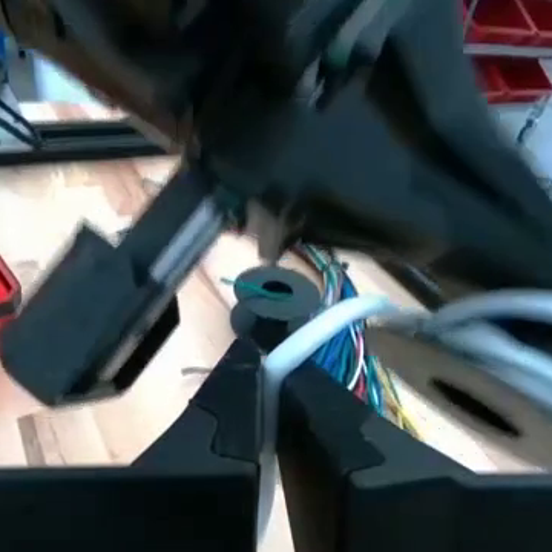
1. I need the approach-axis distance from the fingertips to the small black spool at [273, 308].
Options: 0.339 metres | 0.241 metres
0.241 metres
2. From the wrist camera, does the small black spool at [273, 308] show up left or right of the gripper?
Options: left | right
right
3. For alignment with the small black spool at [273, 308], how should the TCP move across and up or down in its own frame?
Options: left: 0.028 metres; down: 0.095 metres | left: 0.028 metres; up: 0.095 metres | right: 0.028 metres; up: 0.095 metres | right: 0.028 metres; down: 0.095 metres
right: 0.028 metres; down: 0.095 metres
